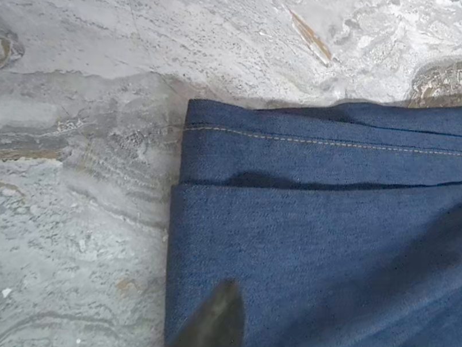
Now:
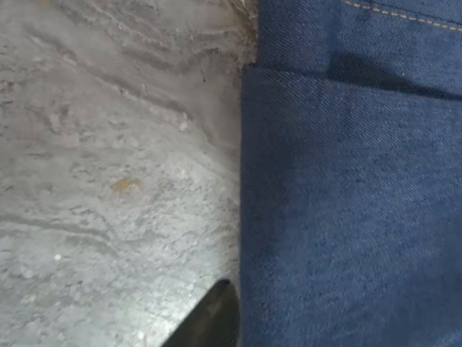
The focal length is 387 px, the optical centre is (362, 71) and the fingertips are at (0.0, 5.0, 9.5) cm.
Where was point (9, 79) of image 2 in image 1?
[56, 220]
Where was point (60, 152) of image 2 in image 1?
[84, 265]
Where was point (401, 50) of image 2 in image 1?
[296, 163]
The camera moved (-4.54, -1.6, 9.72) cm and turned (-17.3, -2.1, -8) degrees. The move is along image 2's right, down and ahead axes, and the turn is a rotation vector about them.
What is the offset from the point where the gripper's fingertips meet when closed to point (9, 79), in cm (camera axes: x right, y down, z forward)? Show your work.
Same point in image 1: (56, 220)
Lens distortion: small
With the camera's turn undone = (56, 220) rotated by (17.3, 2.1, 8) degrees = (84, 56)
Shift in x = 84 - 9 = 75 px
Pixels from centre = 84 - 362 = -278 px
Depth = (focal length · move right - pixels from centre · move ahead) / shift = (387 · (-4.54) - (-278) · 9.72) / 75 = (-1756.98 - (-2702.16)) / 75 = 945.18 / 75 = 12.6 cm
Right of the camera = (x - centre x) · depth / focal length = (9 - 362) · 12.6 / 387 = -11.5 cm
Down from the camera = (y - centre y) · depth / focal length = (79 - 71) · 12.6 / 387 = 0.3 cm
From the fingertips = (right, down, depth) - fingertips = (-11.5, 0.3, 12.6) - (0.0, 5.0, 9.5) = (-11.5, -4.7, 3.1) cm
Between the fingers? no
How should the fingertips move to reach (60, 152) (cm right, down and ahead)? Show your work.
Same point in image 1: (84, 265)
Lens distortion: small, but non-square pixels can throw off triangulation
Estimated depth ≈ 13.3 cm
Right of the camera ≈ -10.4 cm
Down from the camera ≈ 2.6 cm
From the fingertips = (right, down, depth) - fingertips = (-10.4, 2.6, 13.3) - (0.0, 5.0, 9.5) = (-10.4, -2.4, 3.8) cm
Between the fingers? no
